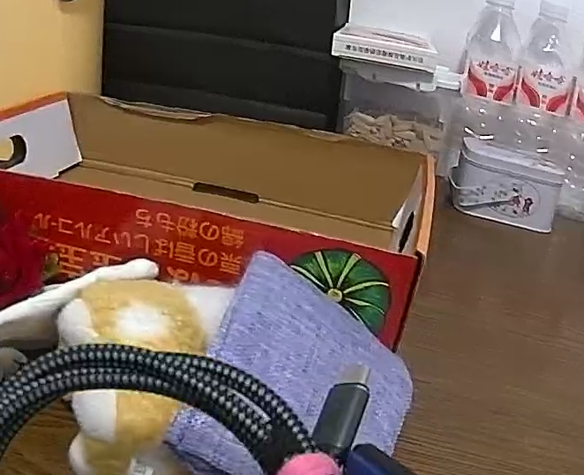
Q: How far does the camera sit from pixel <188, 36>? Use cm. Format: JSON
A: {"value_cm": 66.5}
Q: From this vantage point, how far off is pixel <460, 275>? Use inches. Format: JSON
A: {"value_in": 19.4}
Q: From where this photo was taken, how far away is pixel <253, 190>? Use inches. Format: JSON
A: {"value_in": 22.2}
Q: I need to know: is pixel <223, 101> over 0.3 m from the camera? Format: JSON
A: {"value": true}
